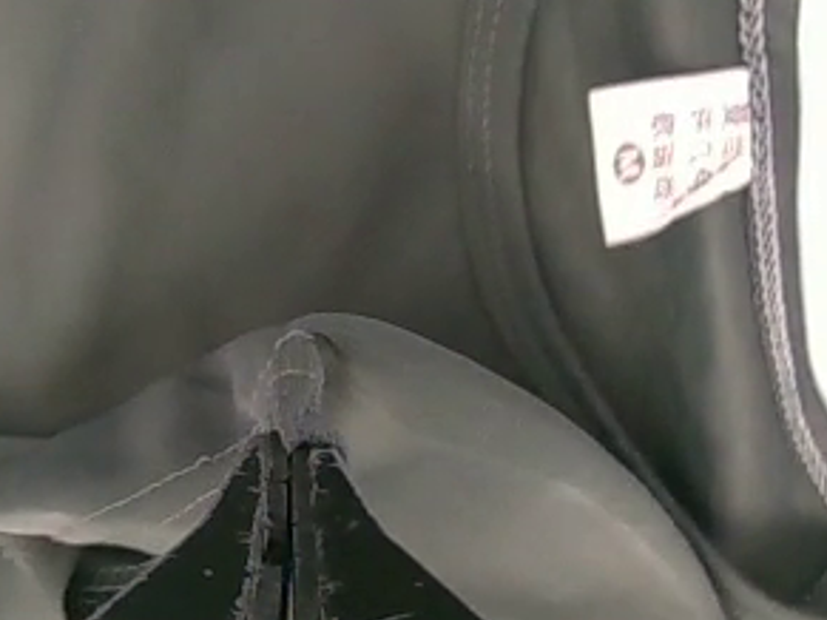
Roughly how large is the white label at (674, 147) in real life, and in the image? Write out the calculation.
Physical size ~ 2.4 cm
Endpoints: (664, 77), (685, 215)
Size in the image = sqrt((685 - 664)**2 + (215 - 77)**2) = 140 px
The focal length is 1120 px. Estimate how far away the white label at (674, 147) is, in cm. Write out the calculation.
Distance = focal length * physical size / size in the image = 1120 * 2.4 / 140 = 19.2 cm
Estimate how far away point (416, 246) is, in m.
0.227
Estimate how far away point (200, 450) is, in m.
0.235
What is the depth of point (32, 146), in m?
0.239
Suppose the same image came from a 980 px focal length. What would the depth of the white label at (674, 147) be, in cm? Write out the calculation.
Distance = focal length * physical size / size in the image = 980 * 2.4 / 140 = 16.8 cm
